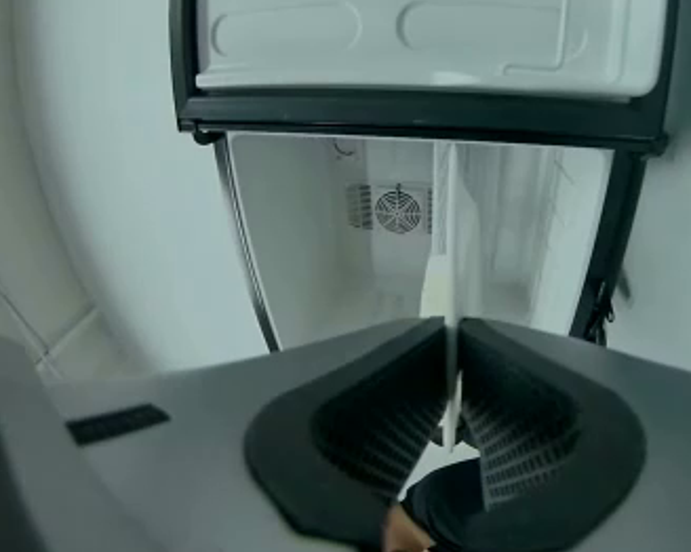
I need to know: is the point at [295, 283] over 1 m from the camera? no
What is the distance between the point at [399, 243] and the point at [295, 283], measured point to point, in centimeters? 19.9 cm
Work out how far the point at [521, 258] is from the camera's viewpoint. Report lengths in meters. 0.527 m
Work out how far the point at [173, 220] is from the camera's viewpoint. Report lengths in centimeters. 115.7 cm
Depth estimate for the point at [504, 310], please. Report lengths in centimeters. 55.2 cm
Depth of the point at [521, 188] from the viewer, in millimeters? 451 mm
